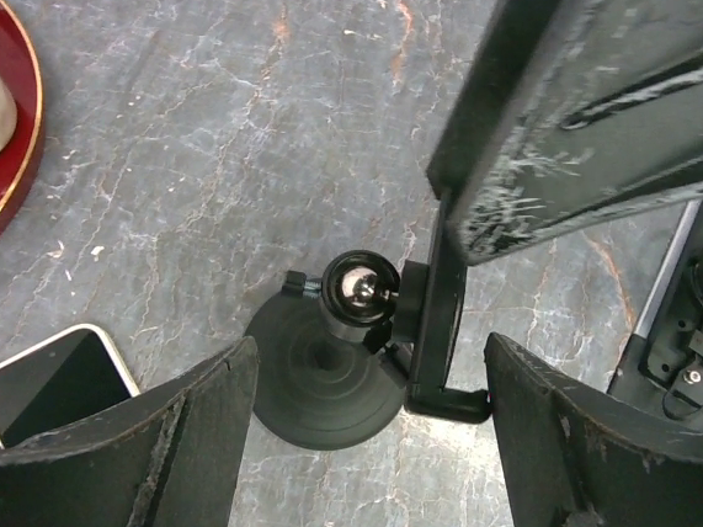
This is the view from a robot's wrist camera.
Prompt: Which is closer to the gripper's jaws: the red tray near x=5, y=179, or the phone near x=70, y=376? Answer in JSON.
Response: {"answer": "phone"}

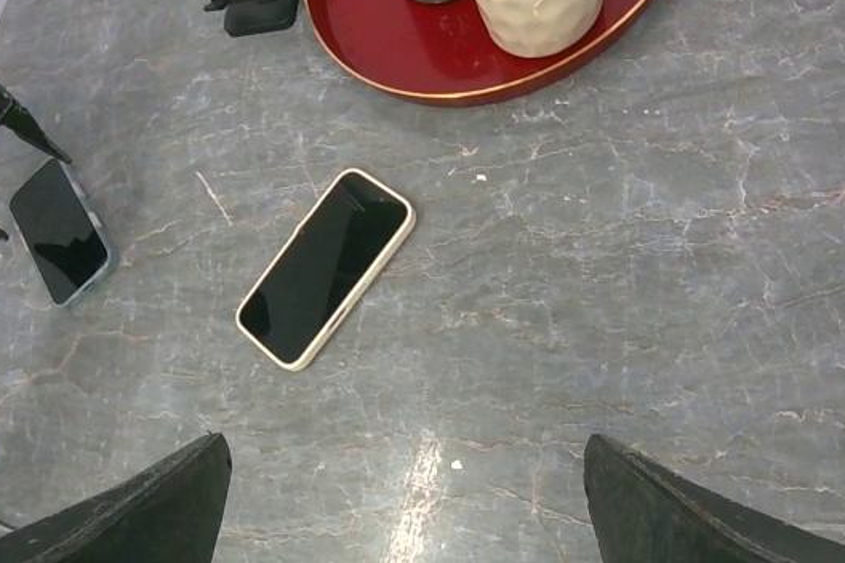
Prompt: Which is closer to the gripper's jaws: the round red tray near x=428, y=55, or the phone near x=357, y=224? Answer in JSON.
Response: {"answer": "phone"}

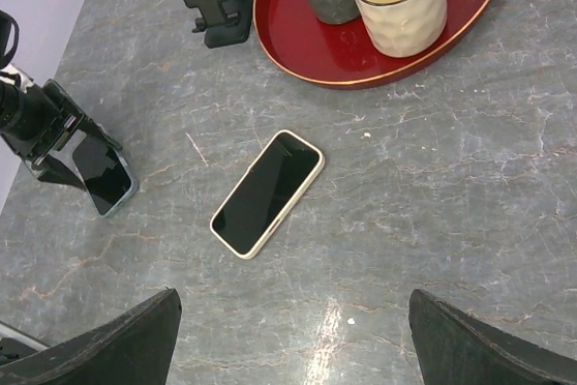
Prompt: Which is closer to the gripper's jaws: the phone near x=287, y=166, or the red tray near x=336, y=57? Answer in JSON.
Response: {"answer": "phone"}

